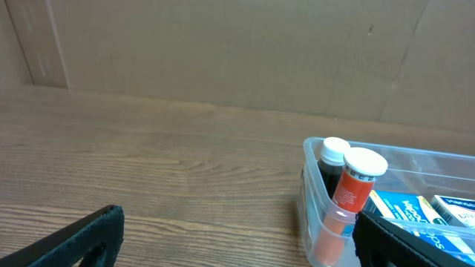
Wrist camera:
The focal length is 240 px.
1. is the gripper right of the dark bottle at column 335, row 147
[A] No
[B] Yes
A
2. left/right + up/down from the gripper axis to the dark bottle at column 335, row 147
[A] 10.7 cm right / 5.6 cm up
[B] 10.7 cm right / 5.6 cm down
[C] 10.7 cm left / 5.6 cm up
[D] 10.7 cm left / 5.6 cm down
B
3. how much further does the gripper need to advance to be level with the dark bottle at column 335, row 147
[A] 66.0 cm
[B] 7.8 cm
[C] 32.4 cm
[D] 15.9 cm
D
